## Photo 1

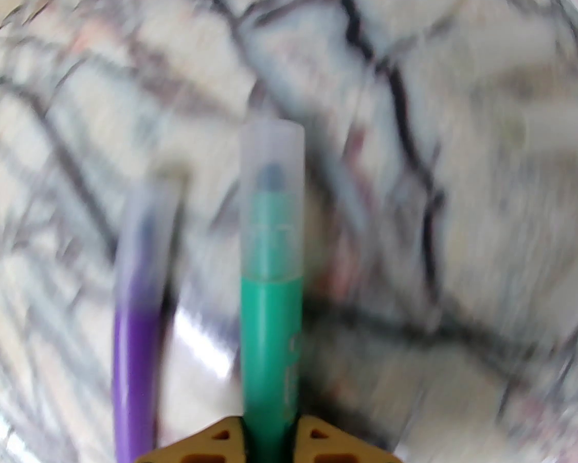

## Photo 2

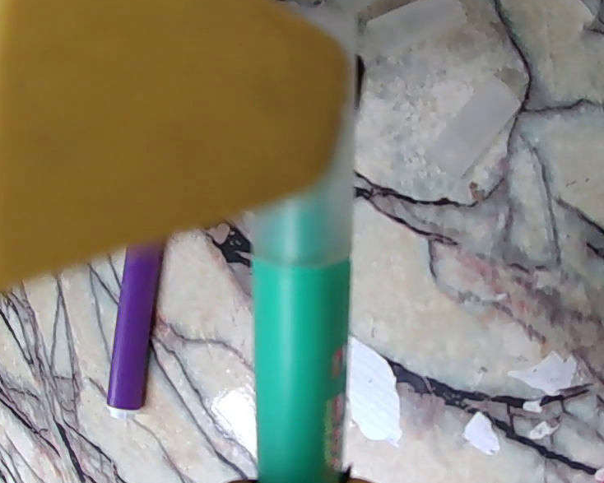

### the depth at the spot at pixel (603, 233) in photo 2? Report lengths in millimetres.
161

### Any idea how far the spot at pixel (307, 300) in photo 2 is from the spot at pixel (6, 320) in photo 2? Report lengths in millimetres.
275

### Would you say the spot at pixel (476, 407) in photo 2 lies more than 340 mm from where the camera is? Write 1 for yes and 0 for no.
0

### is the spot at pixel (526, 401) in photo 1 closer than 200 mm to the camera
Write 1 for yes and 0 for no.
1

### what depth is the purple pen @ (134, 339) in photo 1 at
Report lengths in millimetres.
89

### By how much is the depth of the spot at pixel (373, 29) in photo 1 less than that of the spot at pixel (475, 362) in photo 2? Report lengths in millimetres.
91

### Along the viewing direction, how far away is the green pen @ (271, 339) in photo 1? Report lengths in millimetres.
76

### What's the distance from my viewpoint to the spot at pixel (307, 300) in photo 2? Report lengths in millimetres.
77

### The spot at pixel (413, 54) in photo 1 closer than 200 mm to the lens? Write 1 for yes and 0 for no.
1

